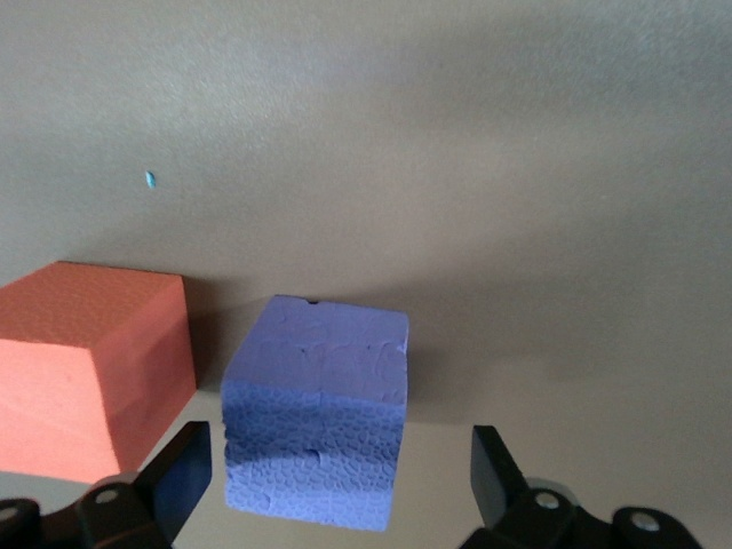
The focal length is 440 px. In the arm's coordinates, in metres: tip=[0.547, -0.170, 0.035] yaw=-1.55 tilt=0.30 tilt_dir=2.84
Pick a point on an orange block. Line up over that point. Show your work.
Orange block: pixel (97, 376)
Where the gripper would land: (341, 447)
Offset right in the image: about -0.077 m
Offset up in the image: about 0.037 m
Image right, in the arm's axes = (cos(yaw), sin(yaw)) = (cos(-1.55), sin(-1.55)) = (0.021, -1.000)
Image up, in the arm's axes = (-sin(yaw), cos(yaw)) = (1.000, 0.021)
Move = offset right * image right + offset up * image up = -0.077 * (0.021, -1.000) + 0.037 * (1.000, 0.021) = (0.035, 0.078) m
Target = tip + move = (0.547, -0.170) + (0.035, 0.078) = (0.582, -0.092) m
Distance to move = sqrt(0.035^2 + 0.078^2) = 0.085 m
Lined up already (within 0.02 m)? 0.085 >= 0.02, so no
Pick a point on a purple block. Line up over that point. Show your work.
Purple block: pixel (313, 388)
Where the gripper would land: (341, 447)
Offset right in the image: about -0.005 m
Offset up in the image: about 0.035 m
Image right, in the arm's axes = (cos(yaw), sin(yaw)) = (cos(-1.55), sin(-1.55)) = (0.021, -1.000)
Image up, in the arm's axes = (-sin(yaw), cos(yaw)) = (1.000, 0.021)
Move = offset right * image right + offset up * image up = -0.005 * (0.021, -1.000) + 0.035 * (1.000, 0.021) = (0.035, 0.006) m
Target = tip + move = (0.547, -0.170) + (0.035, 0.006) = (0.582, -0.164) m
Distance to move = sqrt(0.035^2 + 0.006^2) = 0.036 m
Lined up already (within 0.02 m)? 0.036 >= 0.02, so no
